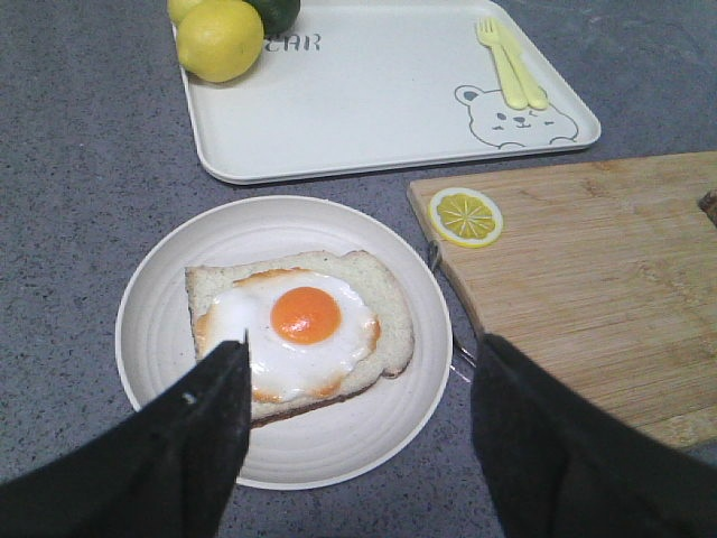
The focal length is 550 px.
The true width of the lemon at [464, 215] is 2 inches.
